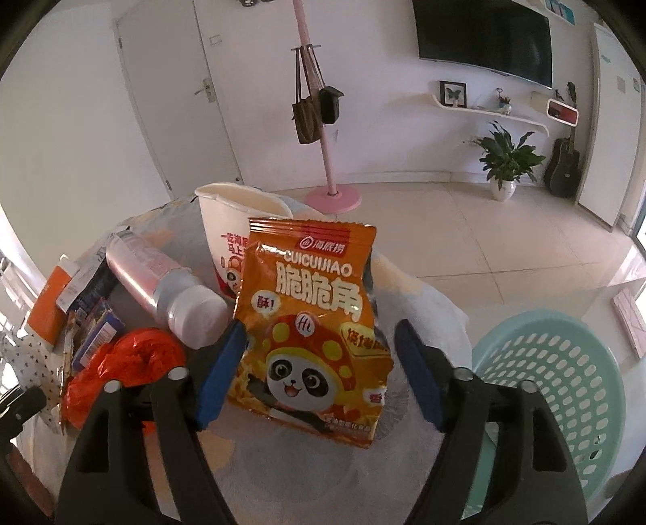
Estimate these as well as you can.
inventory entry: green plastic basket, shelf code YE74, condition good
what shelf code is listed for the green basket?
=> the shelf code listed for the green basket is YE74.
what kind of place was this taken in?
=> a room in a home
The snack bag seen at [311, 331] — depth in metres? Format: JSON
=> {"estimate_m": 0.10}
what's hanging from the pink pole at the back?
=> two handbags
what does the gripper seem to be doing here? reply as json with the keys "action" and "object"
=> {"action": "grasping", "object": "orange snack bag"}
